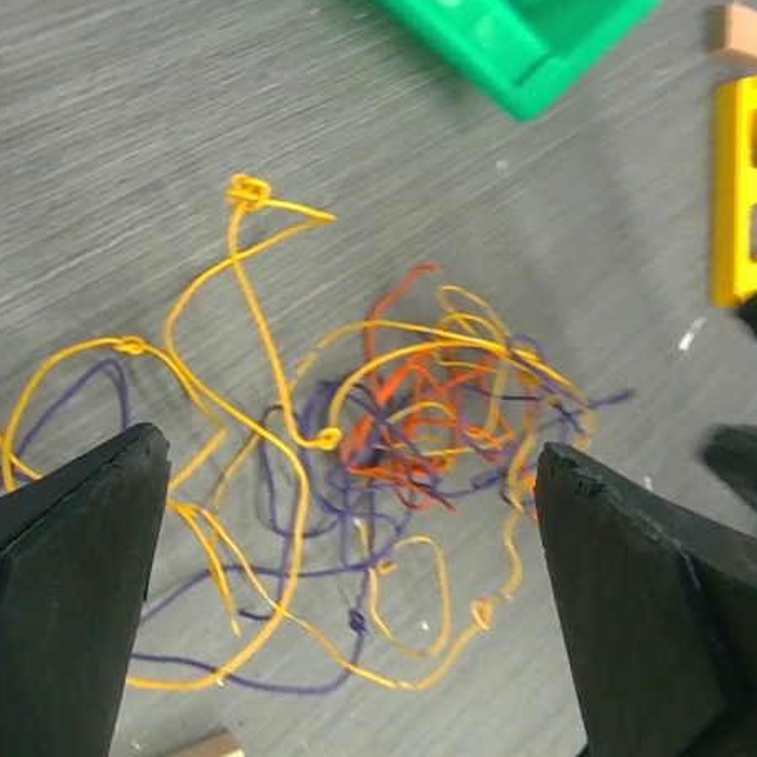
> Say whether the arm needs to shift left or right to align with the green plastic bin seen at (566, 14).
Right.
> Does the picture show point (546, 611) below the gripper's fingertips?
Yes.
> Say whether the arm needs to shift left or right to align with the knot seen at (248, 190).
Left.
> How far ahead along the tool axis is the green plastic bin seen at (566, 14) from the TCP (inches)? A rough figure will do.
8 in.
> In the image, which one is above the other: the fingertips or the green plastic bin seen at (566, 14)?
The green plastic bin seen at (566, 14).
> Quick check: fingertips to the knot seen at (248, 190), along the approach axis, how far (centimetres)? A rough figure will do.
14 cm.
